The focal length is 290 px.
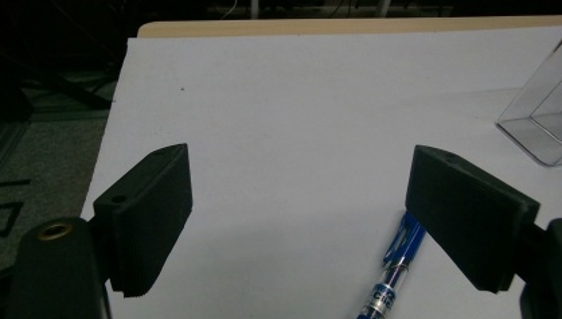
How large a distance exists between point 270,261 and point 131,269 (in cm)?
10.4

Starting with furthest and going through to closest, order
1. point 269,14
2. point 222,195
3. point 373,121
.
point 269,14
point 373,121
point 222,195

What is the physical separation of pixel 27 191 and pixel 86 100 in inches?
17.16

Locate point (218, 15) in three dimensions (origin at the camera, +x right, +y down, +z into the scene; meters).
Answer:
(-0.334, -0.770, 1.546)

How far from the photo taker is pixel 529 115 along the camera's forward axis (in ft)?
0.796

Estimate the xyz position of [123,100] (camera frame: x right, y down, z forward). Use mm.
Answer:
(-136, -51, 248)

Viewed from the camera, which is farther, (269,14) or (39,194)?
(269,14)

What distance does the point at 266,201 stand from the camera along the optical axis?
0.626 ft

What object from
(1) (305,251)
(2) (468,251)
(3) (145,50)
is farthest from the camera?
(3) (145,50)

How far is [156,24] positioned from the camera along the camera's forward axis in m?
0.387

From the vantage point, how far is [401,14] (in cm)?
191.6

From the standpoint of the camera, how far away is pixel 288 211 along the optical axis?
0.186 m

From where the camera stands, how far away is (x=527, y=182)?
0.727 ft

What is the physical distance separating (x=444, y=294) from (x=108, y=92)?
56.86 inches

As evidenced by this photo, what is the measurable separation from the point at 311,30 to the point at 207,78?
0.675 ft

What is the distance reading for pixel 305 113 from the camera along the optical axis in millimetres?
257

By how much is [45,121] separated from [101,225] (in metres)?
1.453

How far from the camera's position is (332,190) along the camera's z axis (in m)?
0.201

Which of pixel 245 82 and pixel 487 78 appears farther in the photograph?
pixel 487 78

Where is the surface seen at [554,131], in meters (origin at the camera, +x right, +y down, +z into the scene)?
(0.217, -0.022, 0.230)

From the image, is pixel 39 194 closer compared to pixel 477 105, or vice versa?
pixel 477 105

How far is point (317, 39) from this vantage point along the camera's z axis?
14.05 inches

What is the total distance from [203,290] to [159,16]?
5.729ft
